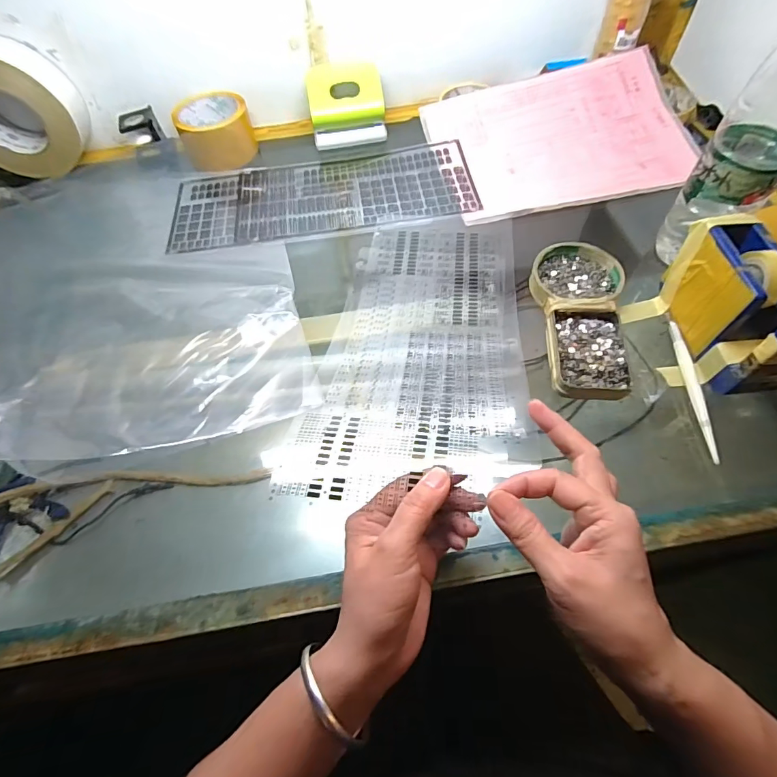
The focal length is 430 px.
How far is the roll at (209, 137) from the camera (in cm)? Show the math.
Opposite edges: (202, 93), (227, 171)
Real size: about 10.8 cm
Size in pixels = sqrt((227 - 202)^2 + (171 - 93)^2) = 82 px
Distance = focal length * real size / size in pixels = 430 * 10.8 / 82 = 56.6 cm
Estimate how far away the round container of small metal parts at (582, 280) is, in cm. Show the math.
Opposite edges: (528, 281), (624, 269)
Real size: about 9.4 cm
Size in pixels = sqrt((624 - 528)^2 + (281 - 269)^2) = 97 px
Distance = focal length * real size / size in pixels = 430 * 9.4 / 97 = 41.7 cm
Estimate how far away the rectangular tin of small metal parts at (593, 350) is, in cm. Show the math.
Opposite edges: (587, 305), (587, 400)
Real size: about 8.2 cm
Size in pixels = 400 - 305 = 95 px
Distance = focal length * real size / size in pixels = 430 * 8.2 / 95 = 37.1 cm
